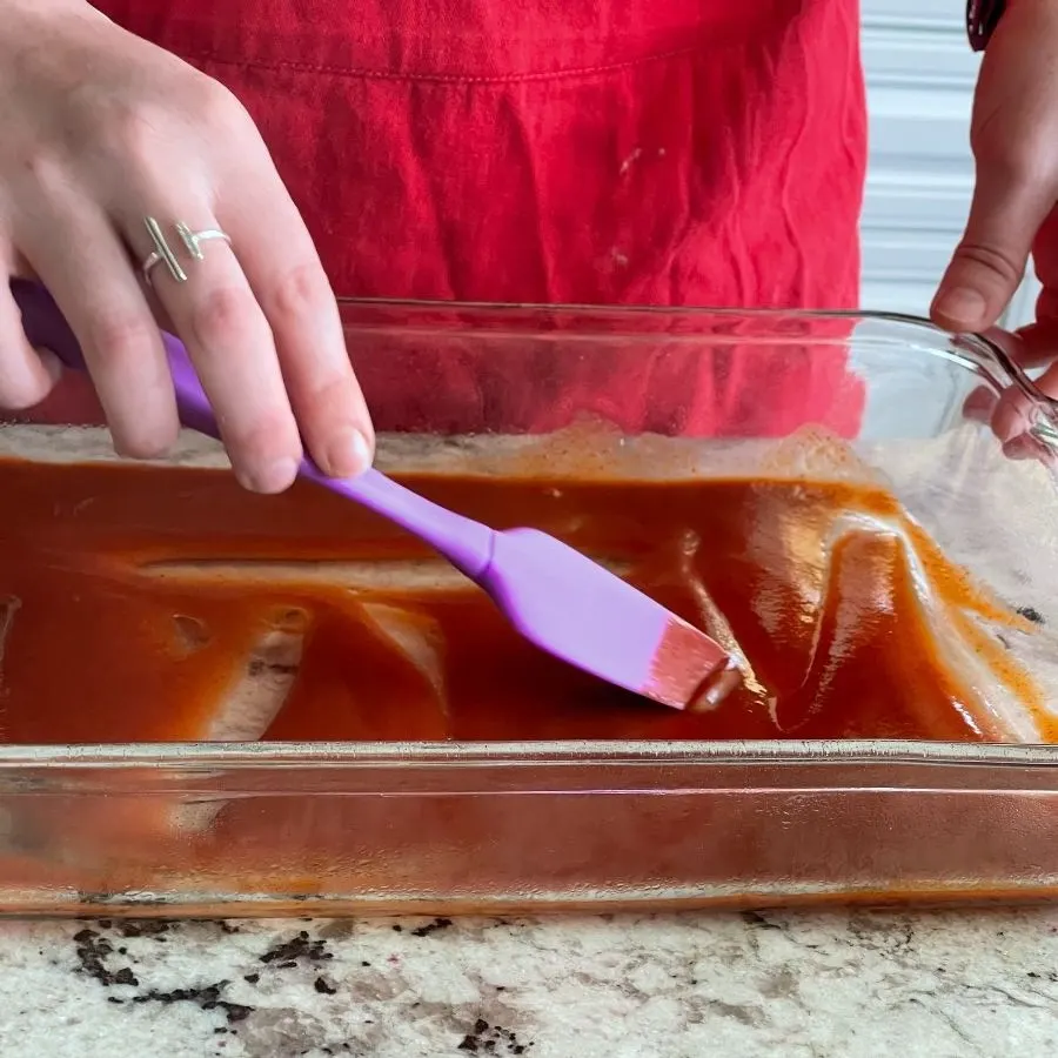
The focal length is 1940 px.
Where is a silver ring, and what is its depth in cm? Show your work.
Position in the image: (168, 252)
Edge pixels: (140, 266), (226, 233)
Size in the image = √((226 - 140)² + (266 - 233)²) = 92 px
True size ≈ 1.8 cm
Depth = focal length × true size / size in the image = 1940 × 1.8 / 92 = 38.0 cm
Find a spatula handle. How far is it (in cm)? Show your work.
Position in the image: (201, 417)
Edge pixels: (11, 287), (490, 558)
Size in the image = √((490 - 11)² + (558 - 287)²) = 550 px
True size ≈ 12.8 cm
Depth = focal length × true size / size in the image = 1940 × 12.8 / 550 = 45.1 cm
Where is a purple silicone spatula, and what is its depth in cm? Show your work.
Position in the image: (488, 556)
Edge pixels: (12, 286), (735, 685)
Size in the image = √((735 - 12)² + (685 - 286)²) = 826 px
True size ≈ 19.9 cm
Depth = focal length × true size / size in the image = 1940 × 19.9 / 826 = 46.7 cm
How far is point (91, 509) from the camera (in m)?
0.534
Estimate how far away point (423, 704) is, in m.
0.464
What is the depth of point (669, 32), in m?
0.555
